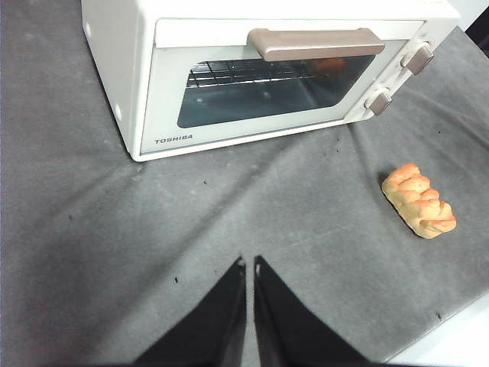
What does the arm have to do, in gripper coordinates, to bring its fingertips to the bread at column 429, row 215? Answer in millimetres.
It's 231 mm right, 125 mm down and 293 mm forward in the gripper's frame.
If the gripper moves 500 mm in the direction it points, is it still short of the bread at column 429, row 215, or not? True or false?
False
